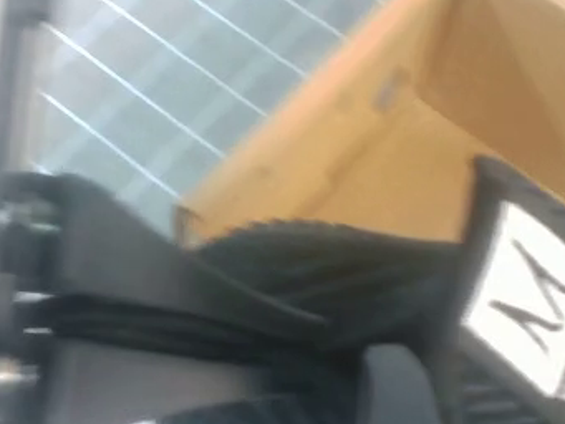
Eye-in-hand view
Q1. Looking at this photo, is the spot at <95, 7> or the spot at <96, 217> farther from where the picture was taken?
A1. the spot at <95, 7>

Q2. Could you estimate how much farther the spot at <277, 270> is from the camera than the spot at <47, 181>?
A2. 1.8 in

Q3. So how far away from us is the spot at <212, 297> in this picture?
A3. 8.5 in

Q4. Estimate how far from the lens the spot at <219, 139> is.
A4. 23.6 in

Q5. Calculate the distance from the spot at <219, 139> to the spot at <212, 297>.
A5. 15.3 in

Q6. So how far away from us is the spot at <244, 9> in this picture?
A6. 25.5 in

